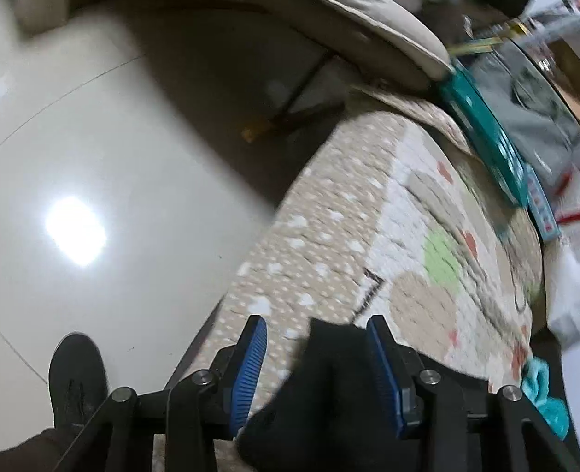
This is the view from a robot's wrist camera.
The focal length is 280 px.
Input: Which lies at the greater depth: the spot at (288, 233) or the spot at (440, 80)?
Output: The spot at (440, 80).
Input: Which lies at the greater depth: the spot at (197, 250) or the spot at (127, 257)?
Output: The spot at (197, 250).
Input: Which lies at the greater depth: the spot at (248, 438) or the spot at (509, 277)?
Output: The spot at (509, 277).
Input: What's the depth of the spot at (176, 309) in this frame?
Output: 45.8 cm.
